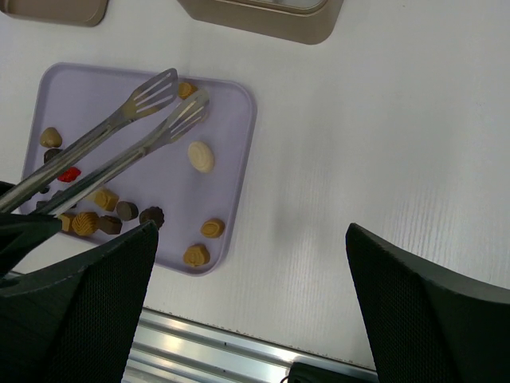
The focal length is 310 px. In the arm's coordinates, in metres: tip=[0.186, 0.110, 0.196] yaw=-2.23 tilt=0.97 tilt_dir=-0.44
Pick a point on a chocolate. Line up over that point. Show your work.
Chocolate: at (126, 209)
Where the gripper would land: (304, 219)
Gap right in the image ~ -0.204 m
Gap up in the image ~ 0.009 m
Image right, in the arm's axes = (cos(yaw), sin(yaw)) = (cos(-2.23), sin(-2.23)) = (-0.612, -0.790)
Image up, in the arm's axes = (-sin(yaw), cos(yaw)) = (0.790, -0.612)
Move = gap right * image right + gap up * image up = -0.204 * (-0.612, -0.790) + 0.009 * (0.790, -0.612) = (0.132, 0.156) m
New position = tip + move = (0.186, 0.110) + (0.132, 0.156) = (0.318, 0.266) m
Distance to move = sqrt(0.132**2 + 0.156**2) = 0.204 m
Lined up before moving (within 0.02 m)? 0.204 >= 0.02, so no
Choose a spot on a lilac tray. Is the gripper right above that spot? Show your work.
Lilac tray: at (78, 95)
Where the gripper would land: (304, 219)
Gap right in the image ~ -0.297 m
Gap up in the image ~ 0.158 m
Image right, in the arm's axes = (cos(yaw), sin(yaw)) = (cos(-2.23), sin(-2.23)) = (-0.612, -0.790)
Image up, in the arm's axes = (-sin(yaw), cos(yaw)) = (0.790, -0.612)
Move = gap right * image right + gap up * image up = -0.297 * (-0.612, -0.790) + 0.158 * (0.790, -0.612) = (0.307, 0.138) m
New position = tip + move = (0.186, 0.110) + (0.307, 0.138) = (0.493, 0.248) m
Distance to move = sqrt(0.307**2 + 0.138**2) = 0.337 m
Lined up (within 0.02 m)? 0.337 >= 0.02, so no
